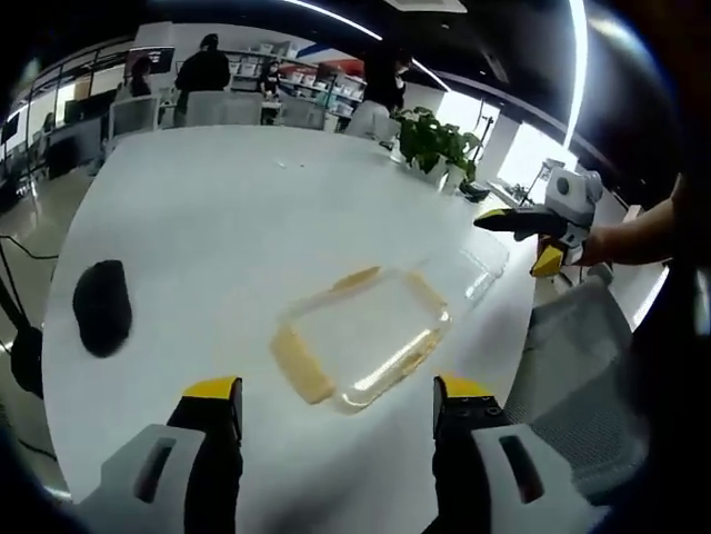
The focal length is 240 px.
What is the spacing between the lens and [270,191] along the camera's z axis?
0.382 m

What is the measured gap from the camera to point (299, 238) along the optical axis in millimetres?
302

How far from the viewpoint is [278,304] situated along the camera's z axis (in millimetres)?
213

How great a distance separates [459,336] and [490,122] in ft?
8.886

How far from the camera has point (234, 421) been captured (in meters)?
0.072

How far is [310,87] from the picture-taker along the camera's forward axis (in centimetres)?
393.6

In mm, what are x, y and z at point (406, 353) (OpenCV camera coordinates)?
(56, 80, 214)

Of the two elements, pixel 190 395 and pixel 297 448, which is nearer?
pixel 190 395

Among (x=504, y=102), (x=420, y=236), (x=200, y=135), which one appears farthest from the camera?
(x=504, y=102)

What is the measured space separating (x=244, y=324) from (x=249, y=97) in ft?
4.945

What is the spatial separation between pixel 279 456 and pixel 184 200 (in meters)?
0.356

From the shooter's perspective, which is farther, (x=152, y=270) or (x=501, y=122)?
(x=501, y=122)

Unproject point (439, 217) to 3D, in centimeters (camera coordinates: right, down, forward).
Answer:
(23.0, -13.3, 55.4)

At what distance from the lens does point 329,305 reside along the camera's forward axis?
232 mm

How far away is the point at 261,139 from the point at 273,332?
2.363 ft

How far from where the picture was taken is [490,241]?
22.52 inches

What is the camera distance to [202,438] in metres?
0.049

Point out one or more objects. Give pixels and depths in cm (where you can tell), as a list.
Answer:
- potted plant (439, 142): 73.3 cm
- grey mesh chair (578, 356)
